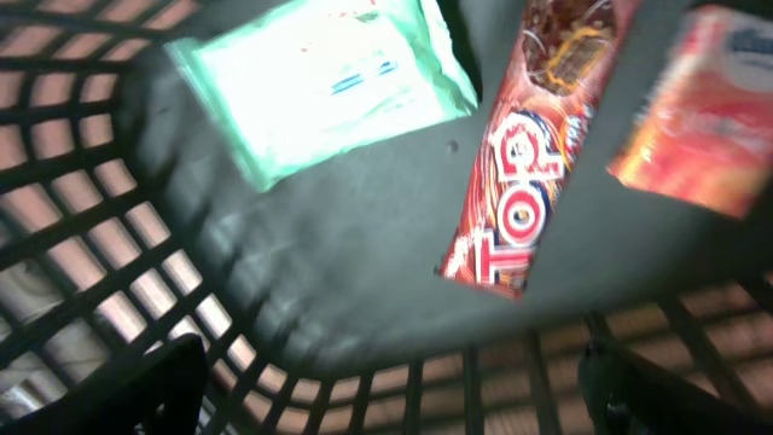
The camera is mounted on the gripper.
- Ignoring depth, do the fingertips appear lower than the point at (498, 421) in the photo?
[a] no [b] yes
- [a] no
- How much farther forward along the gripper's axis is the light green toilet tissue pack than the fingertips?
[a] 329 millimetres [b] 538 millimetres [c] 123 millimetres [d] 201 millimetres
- [c] 123 millimetres
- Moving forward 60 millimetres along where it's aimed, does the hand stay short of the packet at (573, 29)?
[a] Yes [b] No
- [a] Yes
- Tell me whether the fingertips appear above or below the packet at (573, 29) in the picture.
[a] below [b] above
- [a] below
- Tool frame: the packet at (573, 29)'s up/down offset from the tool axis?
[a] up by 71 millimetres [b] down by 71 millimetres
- [a] up by 71 millimetres
